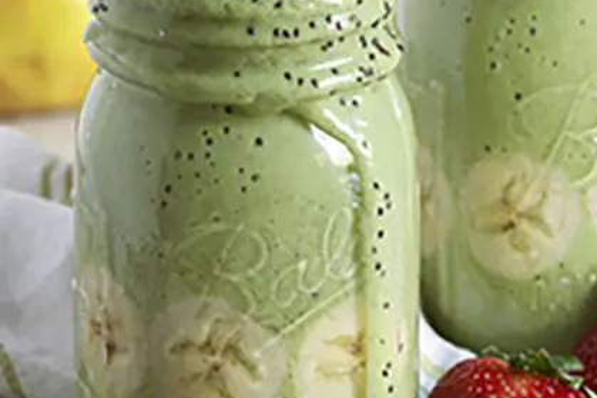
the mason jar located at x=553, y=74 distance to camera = 63 centimeters
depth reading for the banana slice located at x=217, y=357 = 57 centimeters
